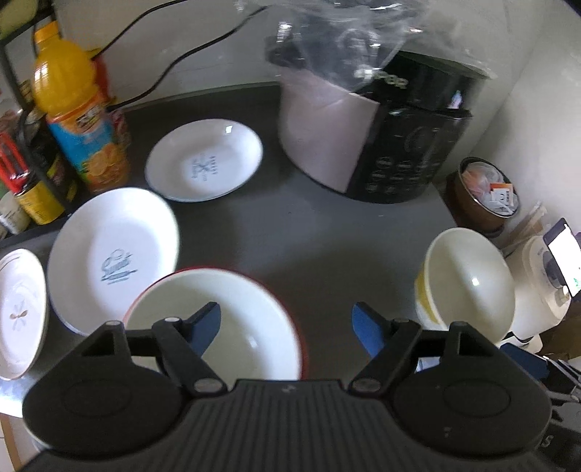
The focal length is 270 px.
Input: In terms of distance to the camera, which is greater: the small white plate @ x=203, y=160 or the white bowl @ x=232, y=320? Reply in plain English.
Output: The small white plate is deeper.
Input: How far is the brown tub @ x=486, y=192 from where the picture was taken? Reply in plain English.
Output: Approximately 609 mm.
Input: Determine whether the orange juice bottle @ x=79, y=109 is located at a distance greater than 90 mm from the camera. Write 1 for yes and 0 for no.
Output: 1
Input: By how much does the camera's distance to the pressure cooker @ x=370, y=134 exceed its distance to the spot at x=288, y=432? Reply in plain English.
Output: I'd say 216 mm.
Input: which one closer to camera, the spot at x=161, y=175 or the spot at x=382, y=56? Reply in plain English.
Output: The closer one is the spot at x=382, y=56.
